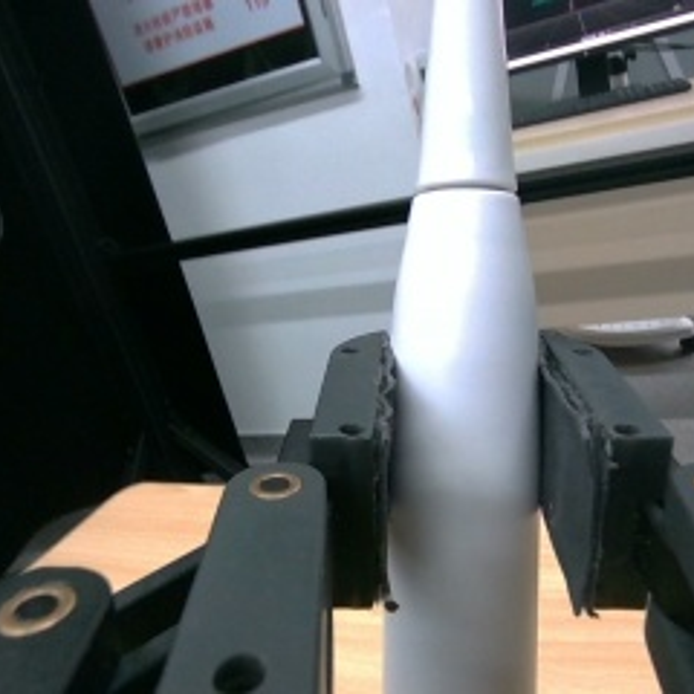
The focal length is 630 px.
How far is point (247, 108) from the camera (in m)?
1.383
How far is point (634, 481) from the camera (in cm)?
7.3
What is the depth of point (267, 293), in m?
1.564
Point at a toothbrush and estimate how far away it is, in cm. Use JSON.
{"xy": [461, 377], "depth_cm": 9.3}
